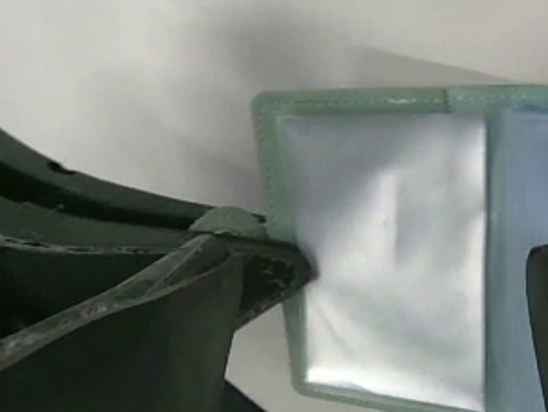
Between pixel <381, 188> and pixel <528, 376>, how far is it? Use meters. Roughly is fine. 0.07 meters
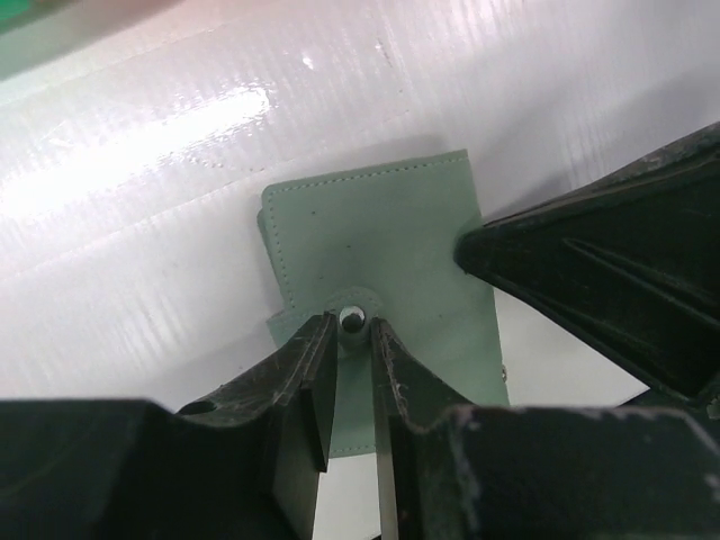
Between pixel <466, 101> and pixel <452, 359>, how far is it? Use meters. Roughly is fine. 0.10 meters
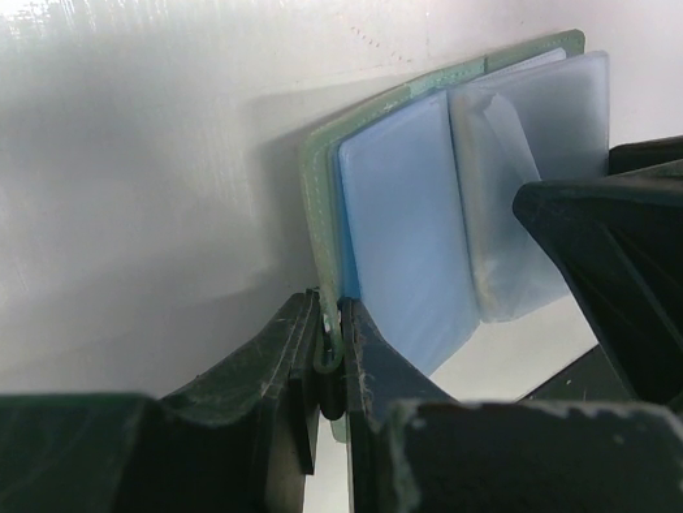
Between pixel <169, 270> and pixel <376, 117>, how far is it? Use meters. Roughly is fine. 0.07 meters
